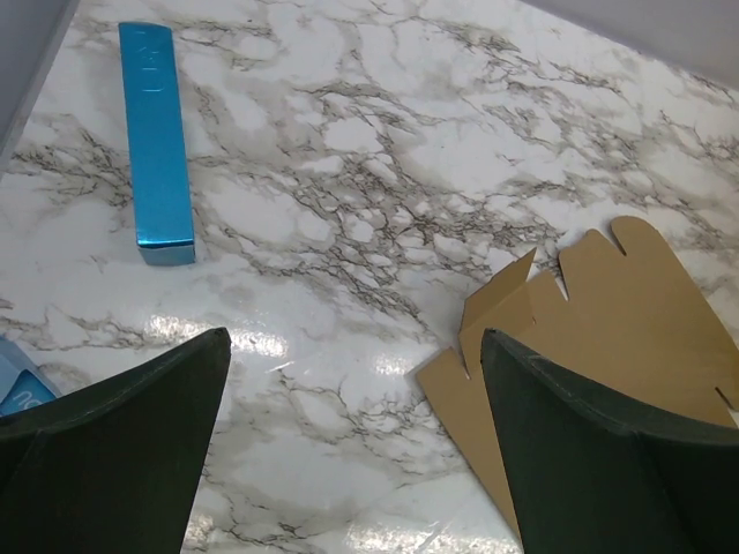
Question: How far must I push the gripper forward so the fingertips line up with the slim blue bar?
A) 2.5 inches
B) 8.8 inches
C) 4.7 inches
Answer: B

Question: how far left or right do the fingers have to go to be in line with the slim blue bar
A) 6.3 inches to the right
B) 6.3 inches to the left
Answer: B

